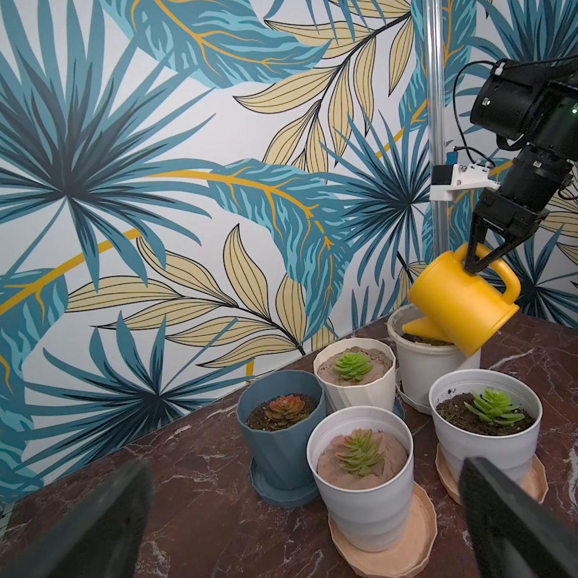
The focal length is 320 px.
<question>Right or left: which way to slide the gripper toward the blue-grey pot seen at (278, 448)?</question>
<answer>left</answer>
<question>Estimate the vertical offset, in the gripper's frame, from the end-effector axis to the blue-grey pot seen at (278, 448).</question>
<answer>down by 29.4 centimetres</answer>
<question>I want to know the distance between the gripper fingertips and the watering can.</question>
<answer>approx. 40.9 centimetres</answer>
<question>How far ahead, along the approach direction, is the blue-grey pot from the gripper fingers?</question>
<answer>approx. 23.9 centimetres</answer>
